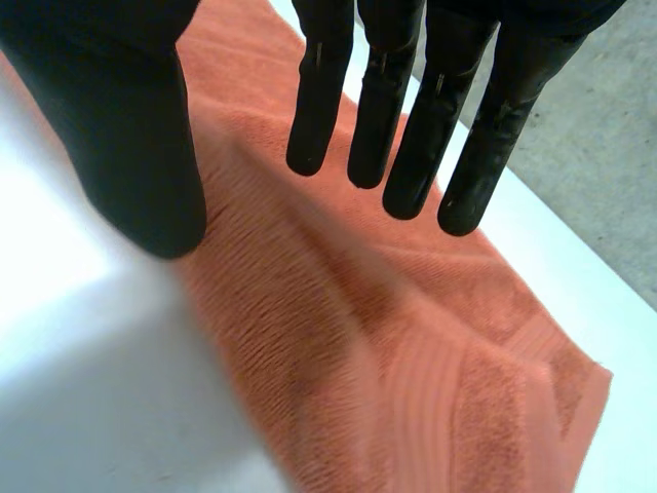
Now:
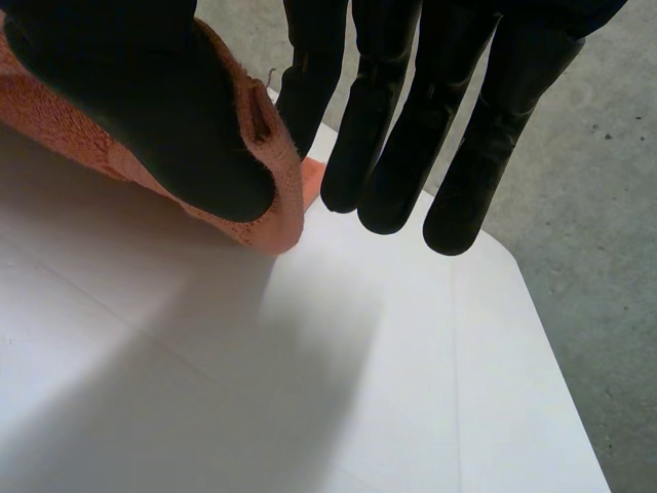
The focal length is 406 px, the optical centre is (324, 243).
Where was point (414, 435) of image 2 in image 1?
out of view
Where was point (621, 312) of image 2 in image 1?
out of view
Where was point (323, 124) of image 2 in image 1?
[530, 190]
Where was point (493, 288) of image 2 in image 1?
out of view
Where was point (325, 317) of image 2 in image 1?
out of view
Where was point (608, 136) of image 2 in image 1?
out of view
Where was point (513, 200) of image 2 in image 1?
out of view
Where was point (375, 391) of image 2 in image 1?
out of view
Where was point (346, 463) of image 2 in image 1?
out of view
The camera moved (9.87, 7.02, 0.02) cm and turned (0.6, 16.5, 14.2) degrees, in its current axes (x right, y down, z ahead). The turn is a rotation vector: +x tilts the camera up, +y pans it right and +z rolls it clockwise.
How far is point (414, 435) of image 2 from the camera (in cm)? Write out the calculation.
Match in image 1: out of view, so can't triangulate
Estimated depth ≈ 20.7 cm
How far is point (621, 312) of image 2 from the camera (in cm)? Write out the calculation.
Match in image 1: out of view, so can't triangulate
Estimated depth ≈ 64.5 cm
